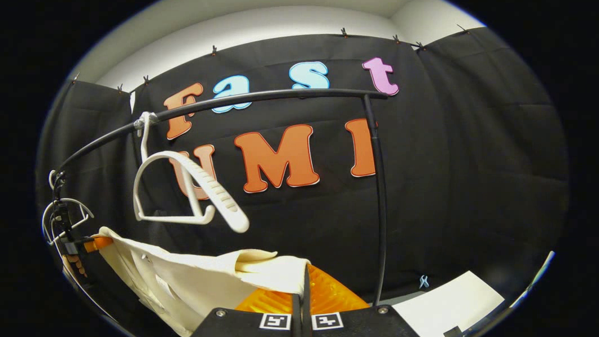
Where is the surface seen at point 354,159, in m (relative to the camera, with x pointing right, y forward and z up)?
(0.279, 0.879, 0.055)

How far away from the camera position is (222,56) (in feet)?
2.808

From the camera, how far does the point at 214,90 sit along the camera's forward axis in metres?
0.864

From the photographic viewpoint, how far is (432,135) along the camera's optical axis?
33.79 inches

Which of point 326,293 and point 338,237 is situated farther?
point 338,237

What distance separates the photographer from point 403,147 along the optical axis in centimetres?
87.4

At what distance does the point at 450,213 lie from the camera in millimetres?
865

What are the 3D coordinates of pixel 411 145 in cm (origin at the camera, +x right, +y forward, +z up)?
(63.0, 87.1, 16.2)

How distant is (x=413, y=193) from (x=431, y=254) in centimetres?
61.3

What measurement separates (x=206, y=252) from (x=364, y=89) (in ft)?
4.806

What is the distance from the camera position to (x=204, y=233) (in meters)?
0.926

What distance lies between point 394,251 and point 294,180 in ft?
2.689

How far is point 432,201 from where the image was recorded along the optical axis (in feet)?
2.888

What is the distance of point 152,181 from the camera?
888 mm

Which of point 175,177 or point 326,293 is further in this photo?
point 175,177

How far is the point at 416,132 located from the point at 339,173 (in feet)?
1.800

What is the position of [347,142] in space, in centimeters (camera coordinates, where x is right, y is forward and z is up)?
(24.0, 87.4, 15.0)

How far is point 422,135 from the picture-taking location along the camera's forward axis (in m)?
0.864

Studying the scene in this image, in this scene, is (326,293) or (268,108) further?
(268,108)

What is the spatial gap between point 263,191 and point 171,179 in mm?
628

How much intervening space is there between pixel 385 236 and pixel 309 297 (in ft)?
1.176
